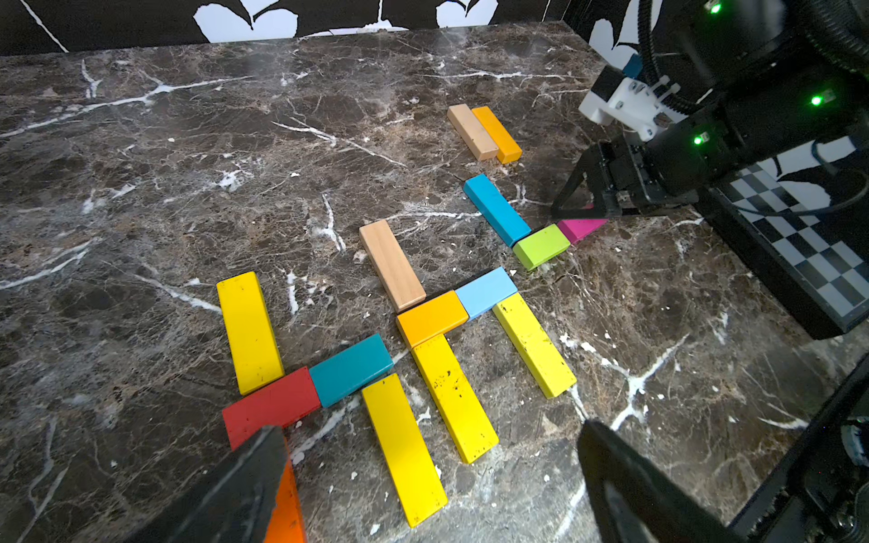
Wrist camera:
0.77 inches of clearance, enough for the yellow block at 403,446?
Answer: no
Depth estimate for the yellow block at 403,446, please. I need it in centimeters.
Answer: 22.1 centimeters.
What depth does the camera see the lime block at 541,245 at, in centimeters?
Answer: Around 33.3 centimeters.
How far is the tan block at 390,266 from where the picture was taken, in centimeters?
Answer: Depth: 29.0 centimeters.
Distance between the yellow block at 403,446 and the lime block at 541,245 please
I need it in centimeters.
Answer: I get 23.1 centimeters.
